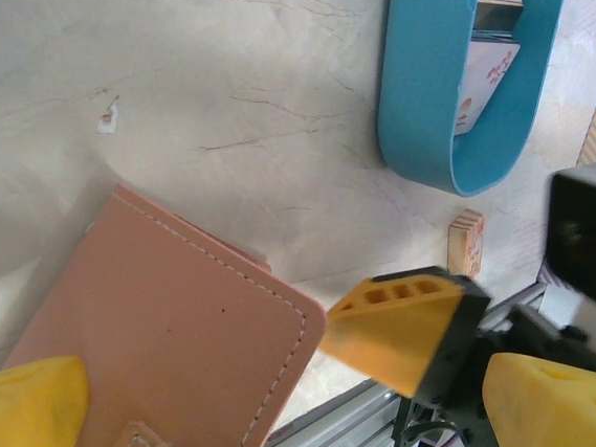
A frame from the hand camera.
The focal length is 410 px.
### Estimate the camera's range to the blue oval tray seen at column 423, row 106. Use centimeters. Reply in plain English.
The camera is separated from the blue oval tray seen at column 423, row 106 by 17.7 centimeters.

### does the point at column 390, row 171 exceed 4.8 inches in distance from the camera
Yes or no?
Yes.

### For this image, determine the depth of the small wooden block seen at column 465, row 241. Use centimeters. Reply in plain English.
Seen from the camera, the small wooden block seen at column 465, row 241 lies at a depth of 31.1 centimeters.

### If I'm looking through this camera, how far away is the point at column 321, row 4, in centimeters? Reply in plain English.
From where the picture was taken, the point at column 321, row 4 is about 16.0 centimeters away.

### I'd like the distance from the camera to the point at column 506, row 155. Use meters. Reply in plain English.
The point at column 506, row 155 sits 0.245 meters from the camera.

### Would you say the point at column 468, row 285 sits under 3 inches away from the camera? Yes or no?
No.

